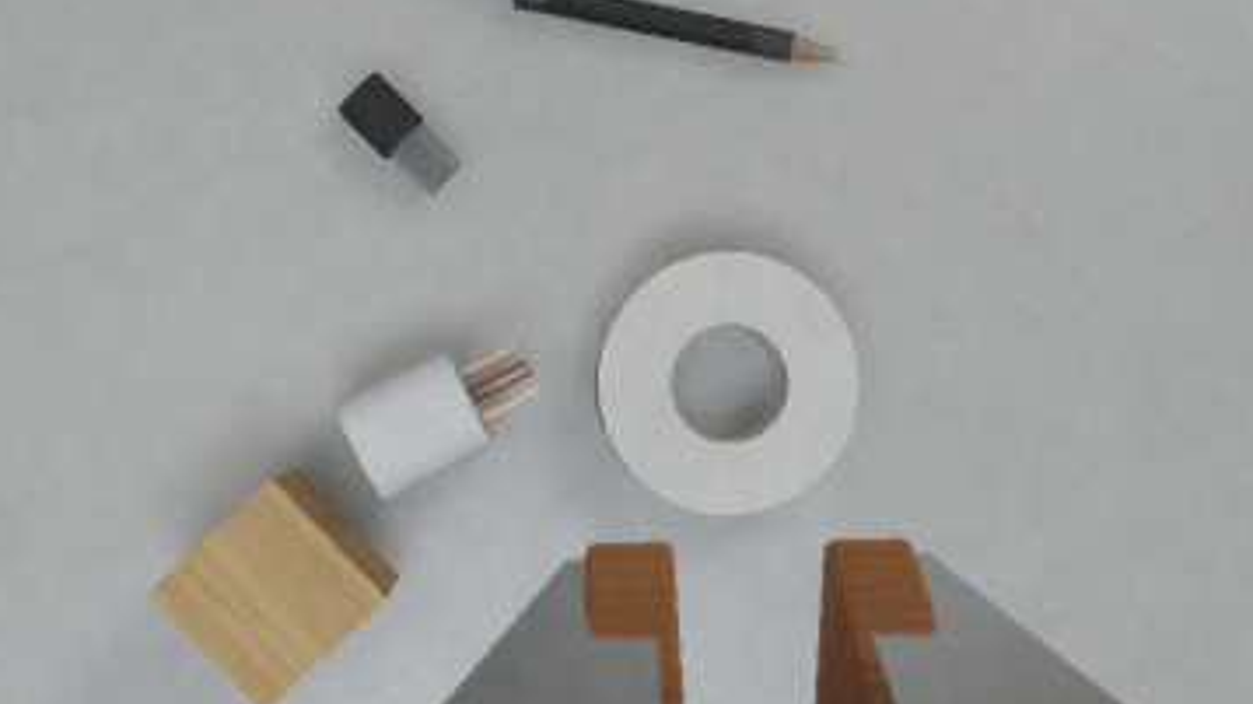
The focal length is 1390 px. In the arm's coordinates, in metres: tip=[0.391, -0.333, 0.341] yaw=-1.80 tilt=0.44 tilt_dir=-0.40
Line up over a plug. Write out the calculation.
Plug: at (397, 131)
Spot straight below the gripper: (582, 454)
Gap right in the picture ≈ -0.049 m
Gap up in the picture ≈ 0.086 m
Picture right, in the arm's axes = (cos(yaw), sin(yaw)) = (cos(-1.80), sin(-1.80)) = (-0.227, -0.974)
Picture up, in the arm's axes = (-sin(yaw), cos(yaw)) = (0.974, -0.227)
Move = gap right × picture right + gap up × picture up = -0.049 × (-0.227, -0.974) + 0.086 × (0.974, -0.227) = (0.095, 0.028) m
New position = tip + move = (0.391, -0.333) + (0.095, 0.028) = (0.486, -0.305) m
Distance to move = √(0.095² + 0.028²) = 0.099 m
Lined up already (within 0.02 m)? 0.099 ≥ 0.02, so no
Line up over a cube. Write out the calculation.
Cube: at (274, 590)
Spot straight below the gripper: (582, 454)
Gap right in the picture ≈ -0.078 m
Gap up in the picture ≈ -0.031 m
Picture right, in the arm's axes = (cos(yaw), sin(yaw)) = (cos(-1.80), sin(-1.80)) = (-0.227, -0.974)
Picture up, in the arm's axes = (-sin(yaw), cos(yaw)) = (0.974, -0.227)
Move = gap right × picture right + gap up × picture up = -0.078 × (-0.227, -0.974) + (-0.031) × (0.974, -0.227) = (-0.012, 0.083) m
New position = tip + move = (0.391, -0.333) + (-0.012, 0.083) = (0.379, -0.250) m
Distance to move = √((-0.012)² + 0.083²) = 0.084 m
Lined up already (within 0.02 m)? 0.084 ≥ 0.02, so no
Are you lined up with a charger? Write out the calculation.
Charger: at (425, 418)
Spot straight below the gripper: (582, 454)
Gap right in the picture ≈ -0.042 m
Gap up in the picture ≈ 0.011 m
Picture right, in the arm's axes = (cos(yaw), sin(yaw)) = (cos(-1.80), sin(-1.80)) = (-0.227, -0.974)
Picture up, in the arm's axes = (-sin(yaw), cos(yaw)) = (0.974, -0.227)
Move = gap right × picture right + gap up × picture up = -0.042 × (-0.227, -0.974) + 0.011 × (0.974, -0.227) = (0.020, 0.038) m
New position = tip + move = (0.391, -0.333) + (0.020, 0.038) = (0.411, -0.295) m
Distance to move = √(0.020² + 0.038²) = 0.043 m
Lined up (within 0.02 m)? 0.043 ≥ 0.02, so no
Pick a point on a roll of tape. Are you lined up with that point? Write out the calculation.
Roll of tape: at (796, 362)
Spot straight below the gripper: (582, 454)
Gap right in the picture ≈ 0.057 m
Gap up in the picture ≈ 0.025 m
Picture right, in the arm's axes = (cos(yaw), sin(yaw)) = (cos(-1.80), sin(-1.80)) = (-0.227, -0.974)
Picture up, in the arm's axes = (-sin(yaw), cos(yaw)) = (0.974, -0.227)
Move = gap right × picture right + gap up × picture up = 0.057 × (-0.227, -0.974) + 0.025 × (0.974, -0.227) = (0.011, -0.061) m
New position = tip + move = (0.391, -0.333) + (0.011, -0.061) = (0.402, -0.394) m
Distance to move = √(0.011² + (-0.061)²) = 0.062 m
Lined up (within 0.02 m)? 0.062 ≥ 0.02, so no
